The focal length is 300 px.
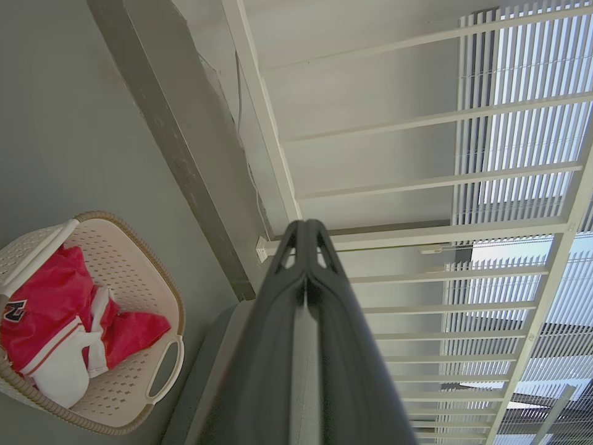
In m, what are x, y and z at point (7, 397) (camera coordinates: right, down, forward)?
(-0.380, 0.231, 0.376)

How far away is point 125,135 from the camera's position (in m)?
0.628

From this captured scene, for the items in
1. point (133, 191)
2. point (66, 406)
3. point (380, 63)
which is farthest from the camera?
point (380, 63)

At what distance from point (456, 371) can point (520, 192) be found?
0.958 meters

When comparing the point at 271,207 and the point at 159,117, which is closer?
the point at 159,117

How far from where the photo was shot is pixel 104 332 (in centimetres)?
47.5

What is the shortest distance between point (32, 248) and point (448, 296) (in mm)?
1286

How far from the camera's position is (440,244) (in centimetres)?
109.9

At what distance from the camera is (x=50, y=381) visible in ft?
1.263

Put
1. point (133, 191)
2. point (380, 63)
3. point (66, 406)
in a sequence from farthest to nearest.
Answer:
point (380, 63) > point (133, 191) > point (66, 406)

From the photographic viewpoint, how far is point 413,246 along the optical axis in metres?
1.203

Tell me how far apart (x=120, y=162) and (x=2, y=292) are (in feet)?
1.259

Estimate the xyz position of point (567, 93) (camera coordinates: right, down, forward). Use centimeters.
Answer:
(67.9, -32.4, 72.0)

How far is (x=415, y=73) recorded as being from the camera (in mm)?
900

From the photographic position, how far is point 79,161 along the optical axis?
521 mm

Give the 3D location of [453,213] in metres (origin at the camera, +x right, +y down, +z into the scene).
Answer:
(0.523, -0.030, 1.008)

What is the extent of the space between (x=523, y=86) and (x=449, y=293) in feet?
2.556

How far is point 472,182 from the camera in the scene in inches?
33.21

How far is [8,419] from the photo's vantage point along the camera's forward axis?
1.230ft

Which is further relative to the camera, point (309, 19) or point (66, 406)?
point (309, 19)

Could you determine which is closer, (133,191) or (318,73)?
(133,191)

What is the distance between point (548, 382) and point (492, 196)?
123.1cm

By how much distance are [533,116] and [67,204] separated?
3.504ft
